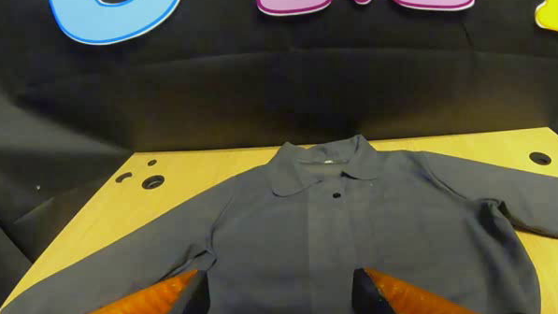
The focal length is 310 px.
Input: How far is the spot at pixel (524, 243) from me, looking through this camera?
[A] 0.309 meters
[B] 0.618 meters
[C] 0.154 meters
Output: [A] 0.309 meters
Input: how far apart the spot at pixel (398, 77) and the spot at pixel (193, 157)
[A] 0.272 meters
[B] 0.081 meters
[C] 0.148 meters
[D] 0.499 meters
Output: [D] 0.499 meters
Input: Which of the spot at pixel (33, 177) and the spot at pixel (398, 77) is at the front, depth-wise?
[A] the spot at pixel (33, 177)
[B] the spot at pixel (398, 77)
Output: [B] the spot at pixel (398, 77)
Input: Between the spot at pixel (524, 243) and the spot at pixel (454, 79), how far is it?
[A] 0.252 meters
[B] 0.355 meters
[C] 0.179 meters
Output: [B] 0.355 meters
